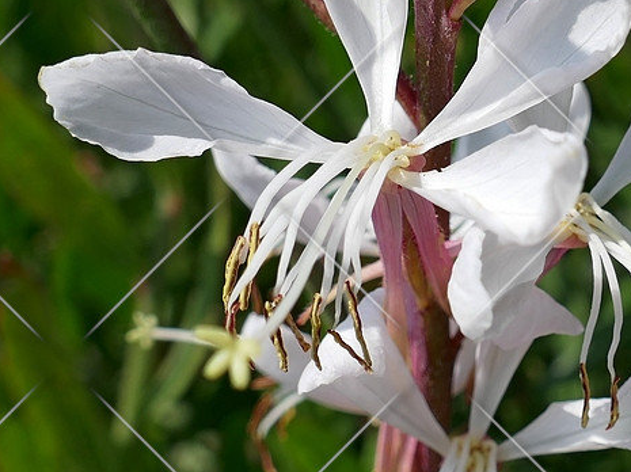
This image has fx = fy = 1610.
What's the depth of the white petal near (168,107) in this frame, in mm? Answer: 84 millimetres
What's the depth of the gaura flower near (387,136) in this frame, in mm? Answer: 83 millimetres
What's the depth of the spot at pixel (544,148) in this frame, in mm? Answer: 75 millimetres
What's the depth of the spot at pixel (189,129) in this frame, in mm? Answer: 84 millimetres
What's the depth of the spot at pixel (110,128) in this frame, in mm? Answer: 84 millimetres
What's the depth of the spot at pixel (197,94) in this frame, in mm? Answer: 83 millimetres
